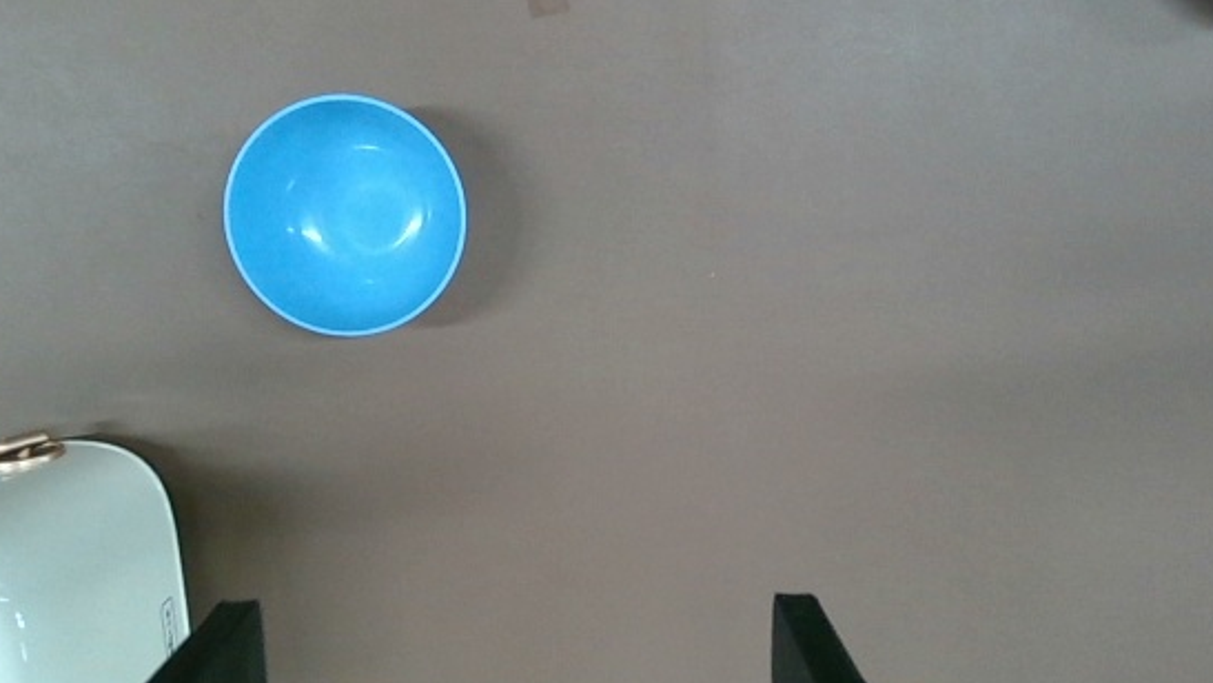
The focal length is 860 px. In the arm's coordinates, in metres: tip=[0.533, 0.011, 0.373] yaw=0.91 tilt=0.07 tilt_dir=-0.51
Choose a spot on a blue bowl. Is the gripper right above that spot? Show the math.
Blue bowl: pixel (344, 200)
Spot straight below the gripper: (554, 296)
Error right in the picture ≈ -0.127 m
Error up in the picture ≈ 0.064 m
Picture right, in the arm's axes = (cos(yaw), sin(yaw)) = (cos(0.91), sin(0.91)) = (0.614, 0.790)
Picture up, in the arm's axes = (-sin(yaw), cos(yaw)) = (-0.790, 0.614)
Move = error right × picture right + error up × picture up = -0.127 × (0.614, 0.790) + 0.064 × (-0.790, 0.614) = (-0.129, -0.061) m
New position = tip + move = (0.533, 0.011) + (-0.129, -0.061) = (0.404, -0.050) m
Distance to move = √((-0.129)² + (-0.061)²) = 0.143 m
Lined up (within 0.02 m)? 0.143 ≥ 0.02, so no
